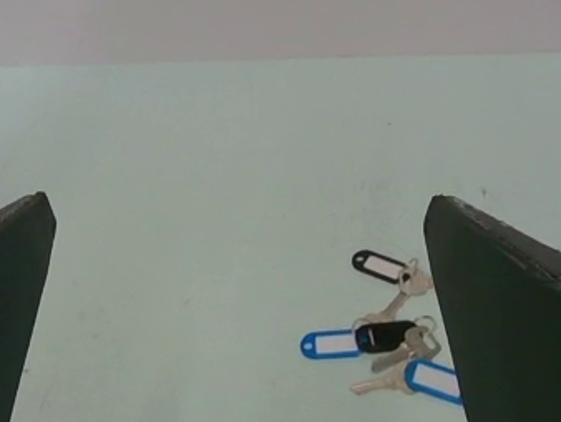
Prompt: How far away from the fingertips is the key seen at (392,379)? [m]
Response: I'd put it at 0.350 metres.

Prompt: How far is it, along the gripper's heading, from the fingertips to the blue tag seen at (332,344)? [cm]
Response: About 9.8 centimetres along the axis.

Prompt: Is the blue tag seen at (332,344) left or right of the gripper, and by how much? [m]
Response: Roughly 0.067 metres to the right for the blue tag seen at (332,344).

